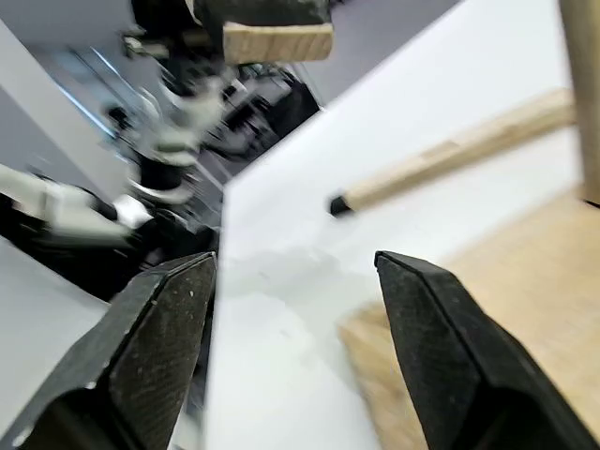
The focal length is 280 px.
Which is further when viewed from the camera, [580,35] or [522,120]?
[522,120]

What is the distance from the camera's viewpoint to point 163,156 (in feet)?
1.10

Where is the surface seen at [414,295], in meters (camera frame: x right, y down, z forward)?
(0.030, 0.013, 0.072)

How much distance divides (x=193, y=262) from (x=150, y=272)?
0.01 meters

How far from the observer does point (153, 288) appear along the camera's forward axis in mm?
66

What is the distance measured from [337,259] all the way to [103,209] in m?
0.31

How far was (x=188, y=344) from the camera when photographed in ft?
0.26

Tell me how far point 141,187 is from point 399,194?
315 mm

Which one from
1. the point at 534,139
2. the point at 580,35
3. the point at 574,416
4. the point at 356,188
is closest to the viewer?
the point at 574,416

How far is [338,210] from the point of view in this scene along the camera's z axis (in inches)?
12.82

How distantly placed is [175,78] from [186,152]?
0.10m

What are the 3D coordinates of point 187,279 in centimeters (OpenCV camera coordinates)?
(-3.1, 1.0, 7.9)

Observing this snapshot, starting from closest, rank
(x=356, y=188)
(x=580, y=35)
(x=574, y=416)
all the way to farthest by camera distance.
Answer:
(x=574, y=416), (x=580, y=35), (x=356, y=188)

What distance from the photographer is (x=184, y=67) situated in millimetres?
236

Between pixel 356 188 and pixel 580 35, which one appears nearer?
pixel 580 35

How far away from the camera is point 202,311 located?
3.58 inches

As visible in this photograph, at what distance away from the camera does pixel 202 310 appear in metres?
0.09

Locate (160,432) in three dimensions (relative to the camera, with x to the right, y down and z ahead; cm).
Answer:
(-3.1, 4.3, 6.5)

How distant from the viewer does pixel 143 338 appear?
58 millimetres

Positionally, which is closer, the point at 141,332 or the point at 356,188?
the point at 141,332

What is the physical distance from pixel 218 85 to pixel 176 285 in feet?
0.83

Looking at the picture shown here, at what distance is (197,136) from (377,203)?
21.4 cm

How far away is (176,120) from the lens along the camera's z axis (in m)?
0.30
